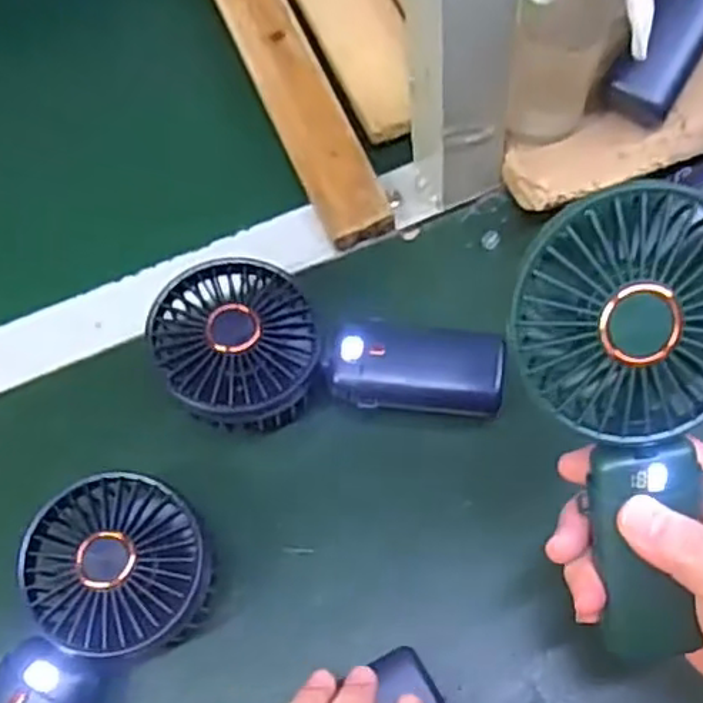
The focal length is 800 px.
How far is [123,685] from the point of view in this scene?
0.376 m

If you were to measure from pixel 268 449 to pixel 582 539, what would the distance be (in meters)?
0.197

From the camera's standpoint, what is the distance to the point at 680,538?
10.55 inches

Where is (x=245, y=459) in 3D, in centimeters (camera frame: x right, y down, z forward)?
(-5.5, 6.2, 44.3)

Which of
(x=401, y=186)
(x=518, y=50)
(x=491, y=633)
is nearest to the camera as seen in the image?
(x=491, y=633)

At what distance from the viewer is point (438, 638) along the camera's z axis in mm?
385

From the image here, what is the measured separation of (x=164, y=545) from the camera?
38.7 centimetres

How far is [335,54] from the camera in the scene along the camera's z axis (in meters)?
0.569

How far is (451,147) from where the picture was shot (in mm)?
464

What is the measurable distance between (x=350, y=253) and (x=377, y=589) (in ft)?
0.666

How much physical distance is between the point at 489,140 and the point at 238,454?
0.221 m

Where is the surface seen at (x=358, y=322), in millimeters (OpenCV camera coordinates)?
(7, -12, 455)

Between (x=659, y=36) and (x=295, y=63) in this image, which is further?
(x=295, y=63)

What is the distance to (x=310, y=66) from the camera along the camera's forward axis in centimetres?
55.0

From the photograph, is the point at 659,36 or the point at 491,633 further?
the point at 659,36

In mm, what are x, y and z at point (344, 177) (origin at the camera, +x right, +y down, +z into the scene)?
(0, -96, 506)

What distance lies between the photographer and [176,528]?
0.388 metres

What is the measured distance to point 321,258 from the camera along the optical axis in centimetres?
49.6

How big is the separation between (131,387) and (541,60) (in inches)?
11.45

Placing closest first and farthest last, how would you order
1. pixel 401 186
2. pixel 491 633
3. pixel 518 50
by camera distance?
pixel 491 633 < pixel 518 50 < pixel 401 186

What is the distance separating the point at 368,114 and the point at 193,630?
333 millimetres

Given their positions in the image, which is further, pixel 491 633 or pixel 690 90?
pixel 690 90

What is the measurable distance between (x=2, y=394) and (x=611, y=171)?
371mm
